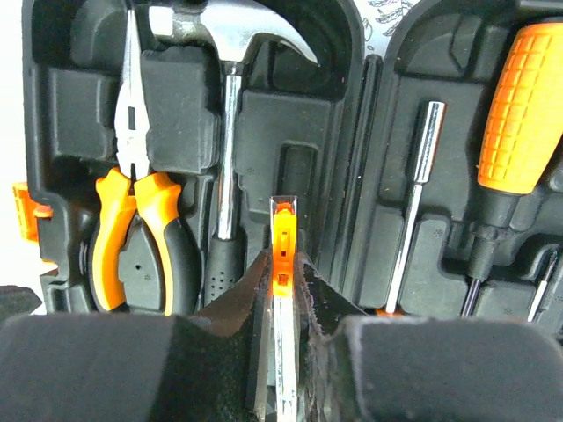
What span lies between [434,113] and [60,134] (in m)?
0.162

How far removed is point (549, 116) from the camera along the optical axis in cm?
12.1

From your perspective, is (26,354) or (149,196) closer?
(26,354)

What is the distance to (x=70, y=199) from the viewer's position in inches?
6.36

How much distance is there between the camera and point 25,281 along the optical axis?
0.223 m

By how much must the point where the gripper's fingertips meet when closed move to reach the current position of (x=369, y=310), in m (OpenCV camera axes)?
(0.042, 0.028, 0.018)

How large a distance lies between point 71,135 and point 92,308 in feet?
0.301

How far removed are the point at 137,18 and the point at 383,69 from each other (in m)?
0.106

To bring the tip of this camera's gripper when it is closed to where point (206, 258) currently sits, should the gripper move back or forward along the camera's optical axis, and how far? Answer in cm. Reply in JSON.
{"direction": "forward", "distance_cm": 3.1}

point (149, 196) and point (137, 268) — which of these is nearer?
point (149, 196)

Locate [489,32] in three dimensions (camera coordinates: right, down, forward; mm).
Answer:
(82, -73, 136)

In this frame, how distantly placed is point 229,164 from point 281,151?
0.025 metres

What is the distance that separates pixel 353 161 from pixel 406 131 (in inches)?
1.12

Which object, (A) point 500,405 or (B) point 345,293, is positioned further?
(B) point 345,293

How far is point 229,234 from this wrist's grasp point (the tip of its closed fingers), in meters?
0.032

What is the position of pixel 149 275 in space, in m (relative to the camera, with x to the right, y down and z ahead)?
(-0.070, 0.032, 0.179)

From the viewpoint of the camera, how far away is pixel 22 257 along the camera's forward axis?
21.7cm

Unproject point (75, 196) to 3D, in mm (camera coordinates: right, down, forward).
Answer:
(-101, -9, 164)

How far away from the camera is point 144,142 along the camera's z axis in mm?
156

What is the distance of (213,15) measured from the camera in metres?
0.134

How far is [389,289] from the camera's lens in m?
0.160

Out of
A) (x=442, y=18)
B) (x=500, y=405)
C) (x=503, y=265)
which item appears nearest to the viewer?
(x=500, y=405)

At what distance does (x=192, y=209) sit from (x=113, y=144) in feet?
0.154

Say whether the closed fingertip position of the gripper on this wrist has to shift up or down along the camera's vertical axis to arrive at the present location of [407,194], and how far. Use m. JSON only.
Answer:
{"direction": "up", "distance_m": 0.027}

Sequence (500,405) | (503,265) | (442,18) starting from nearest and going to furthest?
(500,405), (442,18), (503,265)

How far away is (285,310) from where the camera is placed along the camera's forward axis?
0.159 metres

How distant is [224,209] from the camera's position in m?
0.162
